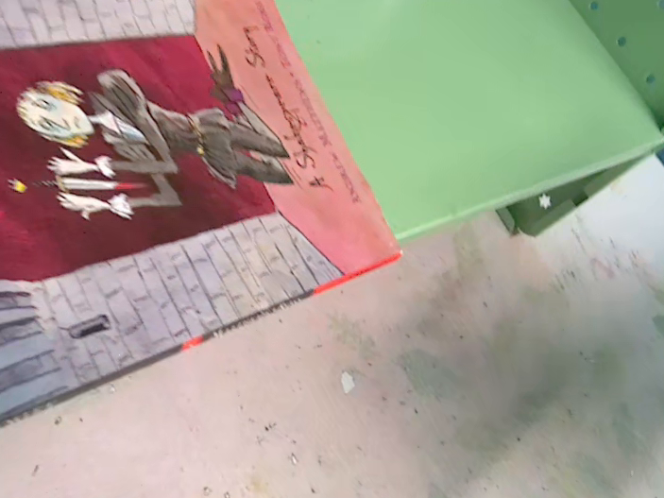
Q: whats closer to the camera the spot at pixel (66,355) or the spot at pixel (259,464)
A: The spot at pixel (66,355).
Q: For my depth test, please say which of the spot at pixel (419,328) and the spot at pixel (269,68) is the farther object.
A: The spot at pixel (419,328).
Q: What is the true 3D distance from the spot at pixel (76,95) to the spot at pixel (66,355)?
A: About 0.079 m.
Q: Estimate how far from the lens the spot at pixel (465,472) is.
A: About 0.388 m.
